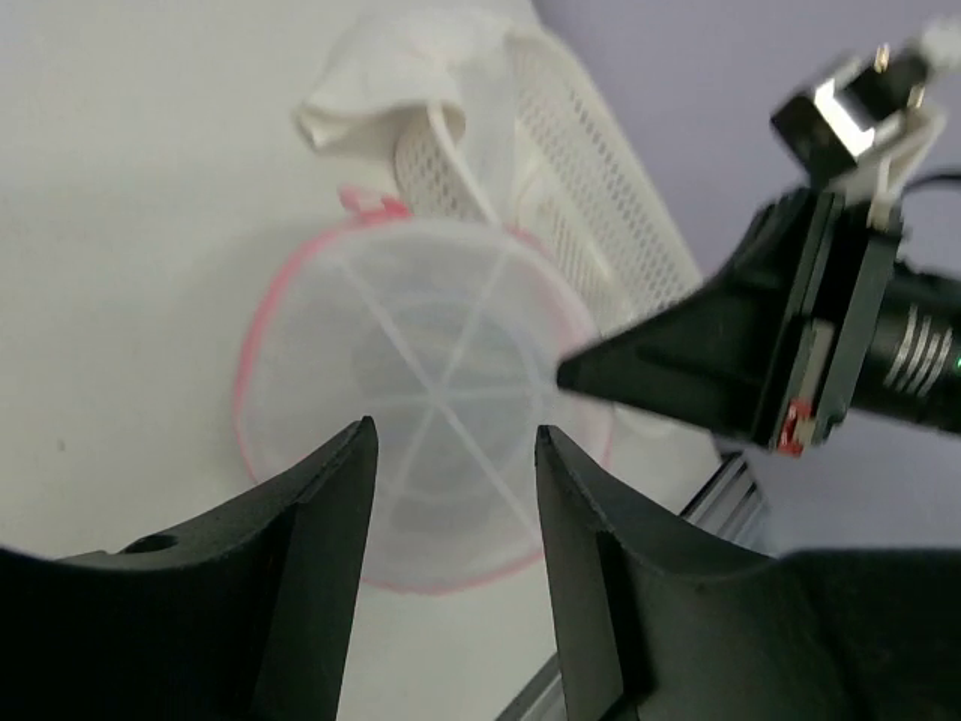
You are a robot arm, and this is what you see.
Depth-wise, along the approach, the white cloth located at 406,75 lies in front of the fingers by 32.6 cm.
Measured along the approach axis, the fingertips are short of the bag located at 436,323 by 8.1 cm.
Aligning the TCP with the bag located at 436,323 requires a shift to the left.
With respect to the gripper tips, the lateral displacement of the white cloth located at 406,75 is 4.8 cm left.
